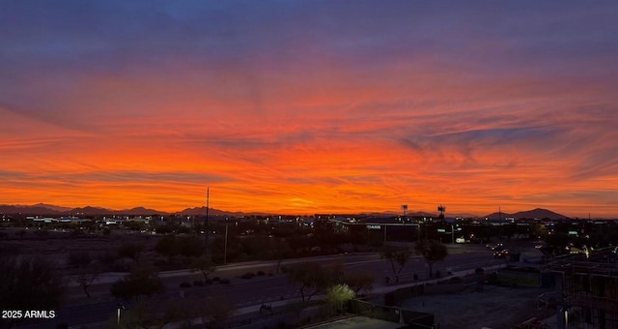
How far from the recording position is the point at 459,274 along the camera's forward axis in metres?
62.3

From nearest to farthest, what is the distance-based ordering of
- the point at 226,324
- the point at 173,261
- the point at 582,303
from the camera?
the point at 582,303 < the point at 226,324 < the point at 173,261

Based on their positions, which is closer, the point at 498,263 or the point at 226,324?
the point at 226,324

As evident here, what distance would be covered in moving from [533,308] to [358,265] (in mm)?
33230

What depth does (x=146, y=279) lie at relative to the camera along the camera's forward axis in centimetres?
3731

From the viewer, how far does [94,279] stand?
163ft

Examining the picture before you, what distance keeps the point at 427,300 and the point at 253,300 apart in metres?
16.2

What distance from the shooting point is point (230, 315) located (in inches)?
1204

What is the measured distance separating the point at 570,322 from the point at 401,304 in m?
18.7

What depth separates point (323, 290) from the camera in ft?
136

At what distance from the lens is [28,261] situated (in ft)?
85.6

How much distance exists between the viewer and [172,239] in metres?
76.6

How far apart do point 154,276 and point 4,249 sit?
4580 centimetres

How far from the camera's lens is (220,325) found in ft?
101

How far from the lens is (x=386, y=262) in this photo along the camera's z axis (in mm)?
75500

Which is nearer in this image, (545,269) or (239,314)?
(545,269)

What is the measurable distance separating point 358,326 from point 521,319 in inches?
497

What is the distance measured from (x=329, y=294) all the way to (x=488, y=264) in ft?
153

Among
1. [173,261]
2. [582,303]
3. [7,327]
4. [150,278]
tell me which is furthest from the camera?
[173,261]

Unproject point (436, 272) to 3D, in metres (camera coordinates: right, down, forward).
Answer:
(16.82, 14.16, 62.72)

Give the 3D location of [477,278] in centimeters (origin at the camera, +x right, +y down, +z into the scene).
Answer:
(1986, 1337, 5622)

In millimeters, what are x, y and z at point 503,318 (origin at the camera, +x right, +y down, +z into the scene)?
(14634, 11584, 35875)

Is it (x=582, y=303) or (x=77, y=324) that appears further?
(x=77, y=324)
